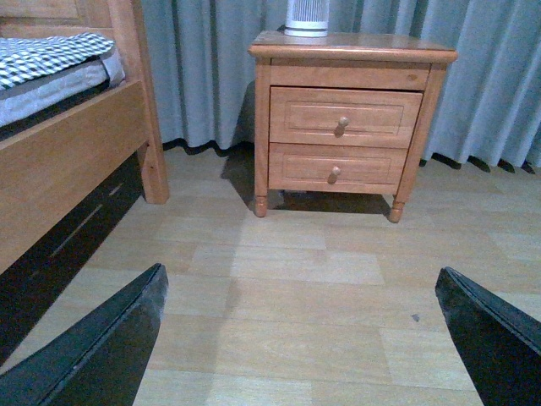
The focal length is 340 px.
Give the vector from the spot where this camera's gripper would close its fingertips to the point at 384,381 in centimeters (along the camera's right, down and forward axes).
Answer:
(19.1, 28.3, 48.7)

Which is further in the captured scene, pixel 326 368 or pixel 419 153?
pixel 419 153

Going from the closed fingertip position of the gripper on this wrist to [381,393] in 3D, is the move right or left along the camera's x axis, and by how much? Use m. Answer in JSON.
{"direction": "right", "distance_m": 0.180}

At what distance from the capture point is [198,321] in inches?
26.92

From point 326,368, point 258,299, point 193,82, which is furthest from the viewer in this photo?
point 193,82

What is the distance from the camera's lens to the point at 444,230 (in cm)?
98.1

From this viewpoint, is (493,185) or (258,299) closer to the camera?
(258,299)

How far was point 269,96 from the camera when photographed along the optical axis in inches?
32.20

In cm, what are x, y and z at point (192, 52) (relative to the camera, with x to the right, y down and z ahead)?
(-25.9, -51.7, 111.4)

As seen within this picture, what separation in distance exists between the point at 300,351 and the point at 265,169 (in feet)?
1.552

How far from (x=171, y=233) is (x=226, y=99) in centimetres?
53.8

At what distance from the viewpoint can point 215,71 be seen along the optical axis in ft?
3.778

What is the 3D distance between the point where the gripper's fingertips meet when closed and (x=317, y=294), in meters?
0.687

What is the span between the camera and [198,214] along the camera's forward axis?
103.1 cm

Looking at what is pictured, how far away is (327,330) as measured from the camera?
677 millimetres

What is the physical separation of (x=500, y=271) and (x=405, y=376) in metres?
0.432

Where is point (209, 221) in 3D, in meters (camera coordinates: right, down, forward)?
(-0.181, 0.039, 1.002)

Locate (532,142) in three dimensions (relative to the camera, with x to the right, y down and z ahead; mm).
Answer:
(991, -246, 1260)

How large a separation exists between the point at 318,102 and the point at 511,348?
2.654 ft

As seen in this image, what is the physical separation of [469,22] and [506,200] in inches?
23.27

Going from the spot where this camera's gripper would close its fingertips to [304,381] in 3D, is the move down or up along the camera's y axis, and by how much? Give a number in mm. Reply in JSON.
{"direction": "down", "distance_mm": 282}

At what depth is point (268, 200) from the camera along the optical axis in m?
1.115

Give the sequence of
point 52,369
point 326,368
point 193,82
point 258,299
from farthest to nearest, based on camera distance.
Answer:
1. point 193,82
2. point 258,299
3. point 326,368
4. point 52,369

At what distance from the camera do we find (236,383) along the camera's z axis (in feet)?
1.902

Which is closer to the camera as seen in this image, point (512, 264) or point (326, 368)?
point (326, 368)

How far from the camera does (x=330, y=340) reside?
2.153 feet

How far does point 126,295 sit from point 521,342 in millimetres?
89
